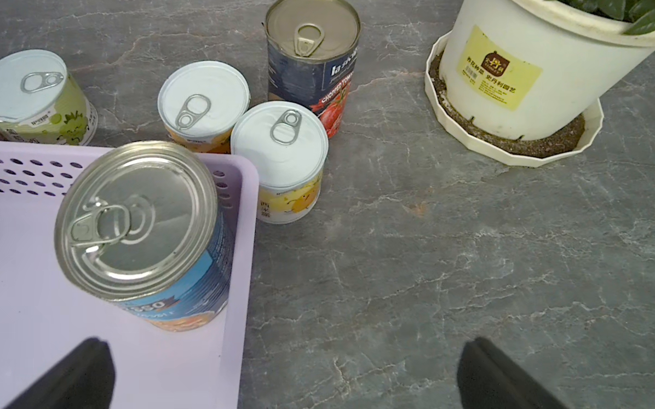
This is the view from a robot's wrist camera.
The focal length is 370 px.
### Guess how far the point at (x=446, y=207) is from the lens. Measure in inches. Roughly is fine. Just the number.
13

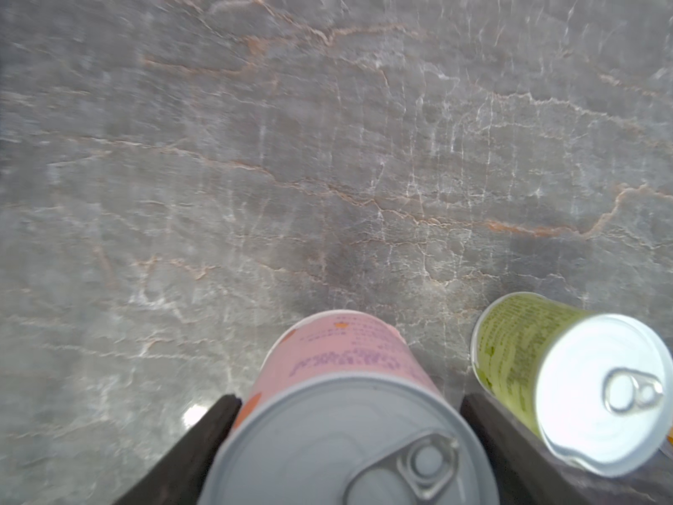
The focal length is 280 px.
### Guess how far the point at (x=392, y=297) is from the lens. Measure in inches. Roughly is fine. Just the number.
7

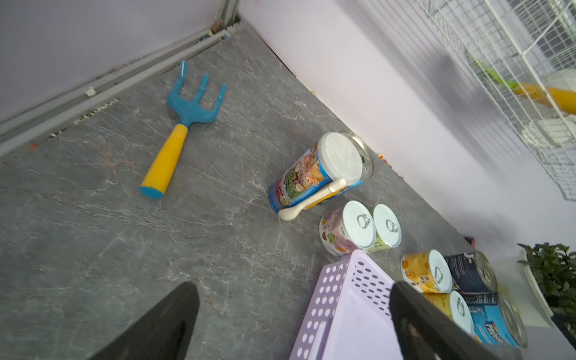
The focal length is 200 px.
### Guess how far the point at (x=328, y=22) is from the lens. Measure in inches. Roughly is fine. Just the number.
18

